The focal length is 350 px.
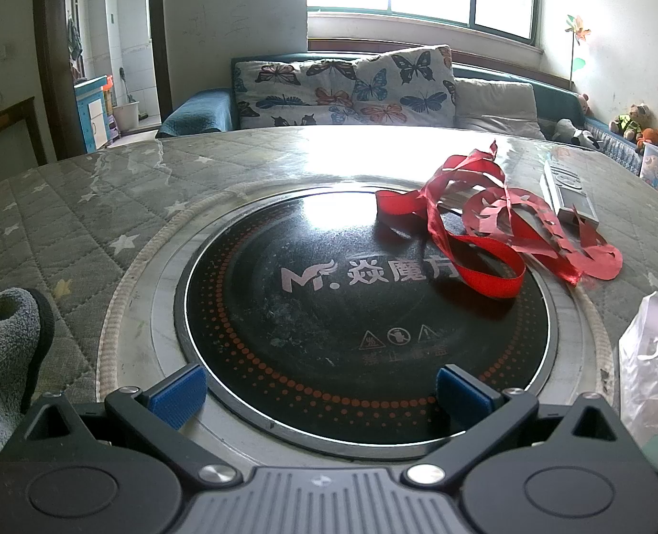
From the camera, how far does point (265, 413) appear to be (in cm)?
13.4

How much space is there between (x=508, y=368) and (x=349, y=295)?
0.092m

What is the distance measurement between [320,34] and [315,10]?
8.90 inches

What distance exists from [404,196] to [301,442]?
189 millimetres

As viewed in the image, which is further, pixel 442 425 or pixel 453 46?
pixel 453 46

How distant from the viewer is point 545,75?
1.986 meters

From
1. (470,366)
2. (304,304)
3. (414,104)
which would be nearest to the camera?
(470,366)

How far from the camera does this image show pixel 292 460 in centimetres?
11.8

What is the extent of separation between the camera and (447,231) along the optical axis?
9.23 inches

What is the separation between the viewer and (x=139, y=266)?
208 mm

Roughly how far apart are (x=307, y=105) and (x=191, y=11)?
0.851m

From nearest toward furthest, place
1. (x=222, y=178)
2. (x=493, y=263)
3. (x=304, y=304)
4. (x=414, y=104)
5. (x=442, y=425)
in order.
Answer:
(x=442, y=425)
(x=304, y=304)
(x=493, y=263)
(x=222, y=178)
(x=414, y=104)

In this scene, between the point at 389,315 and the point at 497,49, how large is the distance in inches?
117.21

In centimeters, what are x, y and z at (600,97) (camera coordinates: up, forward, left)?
(117.1, 168.4, -182.9)

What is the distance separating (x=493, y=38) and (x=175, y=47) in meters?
2.276

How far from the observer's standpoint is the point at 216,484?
52 mm

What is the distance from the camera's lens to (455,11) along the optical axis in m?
2.089

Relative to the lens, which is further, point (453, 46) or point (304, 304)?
point (453, 46)

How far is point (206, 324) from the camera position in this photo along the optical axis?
17.2cm

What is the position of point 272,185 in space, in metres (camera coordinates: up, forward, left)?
(0.072, 0.305, 0.049)

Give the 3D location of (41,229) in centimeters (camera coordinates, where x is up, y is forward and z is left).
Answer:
(3.8, 25.0, 26.4)

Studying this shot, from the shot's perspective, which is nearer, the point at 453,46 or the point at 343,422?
the point at 343,422

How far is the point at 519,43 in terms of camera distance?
216.2 centimetres
